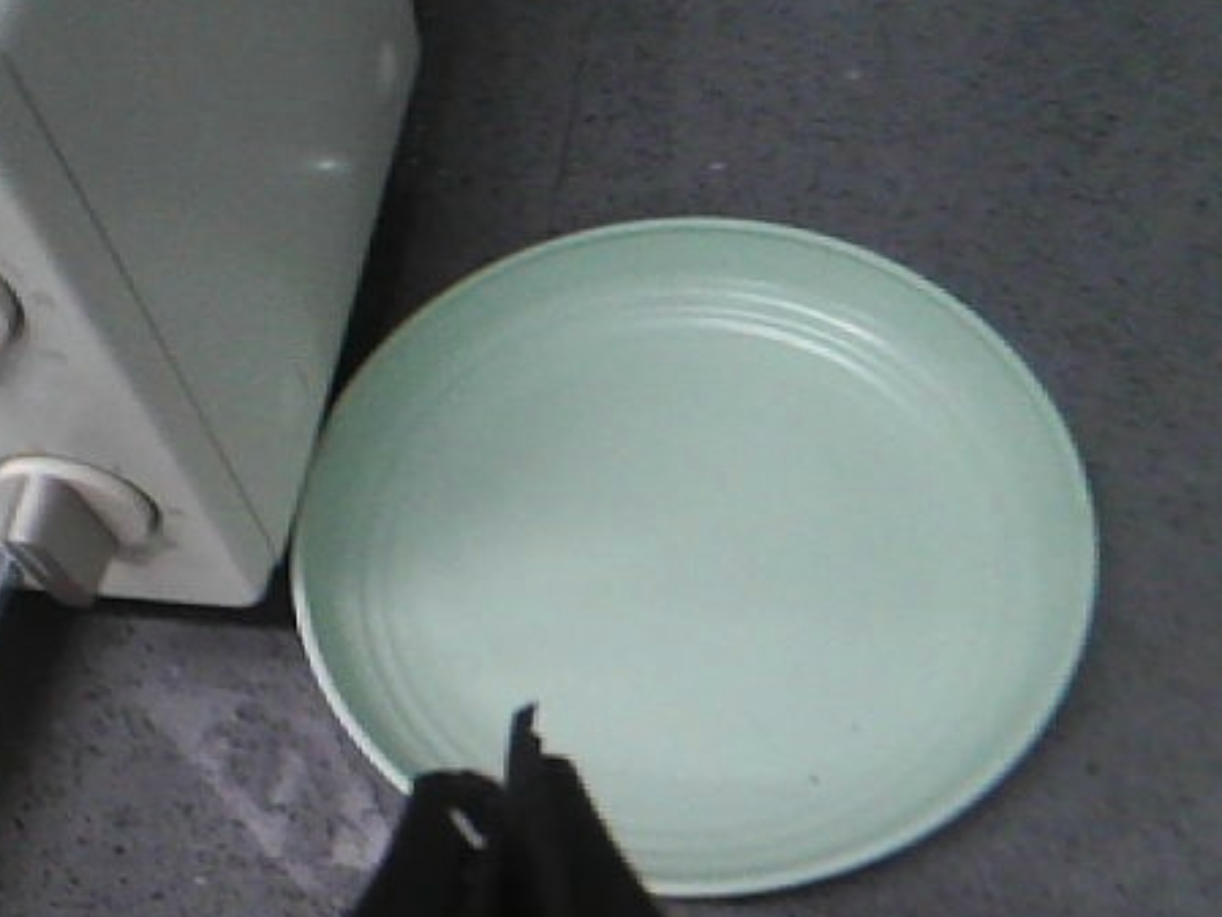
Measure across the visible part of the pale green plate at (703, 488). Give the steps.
True span ≈ 19.1 cm
Edge pixels: (342, 400), (1063, 693)
Span in the image = sqrt((1063 - 342)^2 + (693 - 400)^2) = 778 px
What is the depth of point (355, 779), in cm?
33.9
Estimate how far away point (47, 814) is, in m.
0.34
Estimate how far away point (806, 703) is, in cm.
33.0
